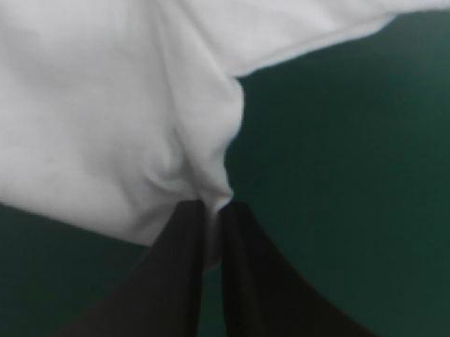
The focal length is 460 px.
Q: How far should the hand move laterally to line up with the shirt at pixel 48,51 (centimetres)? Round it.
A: Left 4 cm.
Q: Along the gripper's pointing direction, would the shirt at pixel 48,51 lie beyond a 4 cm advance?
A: No.
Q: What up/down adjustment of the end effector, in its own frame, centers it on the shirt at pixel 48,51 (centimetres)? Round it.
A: Up 4 cm.
